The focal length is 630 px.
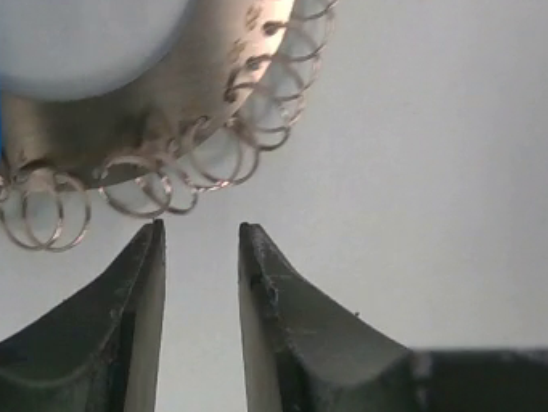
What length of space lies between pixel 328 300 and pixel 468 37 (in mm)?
135

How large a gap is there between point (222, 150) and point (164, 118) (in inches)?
0.82

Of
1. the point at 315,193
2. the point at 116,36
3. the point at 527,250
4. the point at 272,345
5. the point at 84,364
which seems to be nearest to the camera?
the point at 84,364

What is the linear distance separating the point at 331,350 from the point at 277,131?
122 mm

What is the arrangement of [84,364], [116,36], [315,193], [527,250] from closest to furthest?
[84,364]
[116,36]
[315,193]
[527,250]

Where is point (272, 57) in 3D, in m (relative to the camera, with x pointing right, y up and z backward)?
(-0.001, 0.045, -0.188)

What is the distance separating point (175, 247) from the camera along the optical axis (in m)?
0.20

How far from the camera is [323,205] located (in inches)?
8.21

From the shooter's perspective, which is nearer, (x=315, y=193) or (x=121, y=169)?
(x=121, y=169)

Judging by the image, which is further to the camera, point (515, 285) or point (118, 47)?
point (515, 285)

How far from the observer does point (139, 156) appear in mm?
184

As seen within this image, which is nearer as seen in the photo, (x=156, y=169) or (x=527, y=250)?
(x=156, y=169)

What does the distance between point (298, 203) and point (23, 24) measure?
0.10 meters

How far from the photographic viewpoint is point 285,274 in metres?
0.11

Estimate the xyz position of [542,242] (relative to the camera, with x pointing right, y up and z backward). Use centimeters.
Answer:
(9.7, -1.3, -24.0)

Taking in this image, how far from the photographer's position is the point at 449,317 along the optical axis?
0.779 feet

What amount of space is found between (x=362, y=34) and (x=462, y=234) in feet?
0.26

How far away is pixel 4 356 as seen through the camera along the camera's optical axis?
74 mm

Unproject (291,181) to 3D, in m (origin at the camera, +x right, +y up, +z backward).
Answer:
(0.005, 0.008, -0.202)

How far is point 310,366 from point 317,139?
0.436 ft

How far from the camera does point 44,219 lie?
182mm

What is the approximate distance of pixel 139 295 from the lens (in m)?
0.11

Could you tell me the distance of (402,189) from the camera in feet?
0.71
